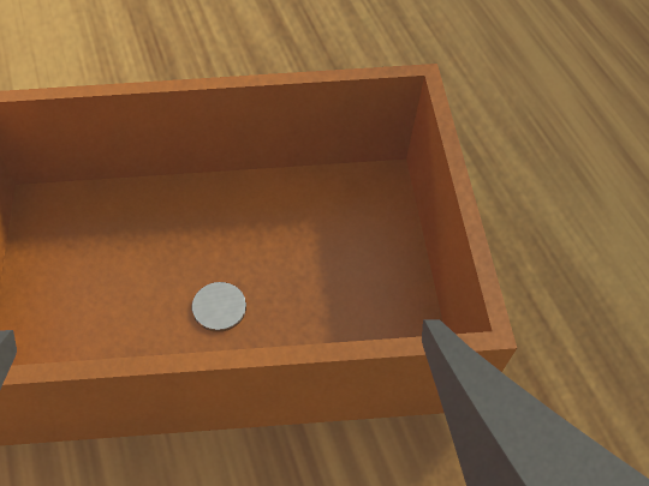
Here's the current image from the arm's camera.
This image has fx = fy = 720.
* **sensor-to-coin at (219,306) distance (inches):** 10.2
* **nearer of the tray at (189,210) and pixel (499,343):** pixel (499,343)
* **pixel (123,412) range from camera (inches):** 8.6
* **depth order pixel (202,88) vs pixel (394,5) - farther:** pixel (394,5)
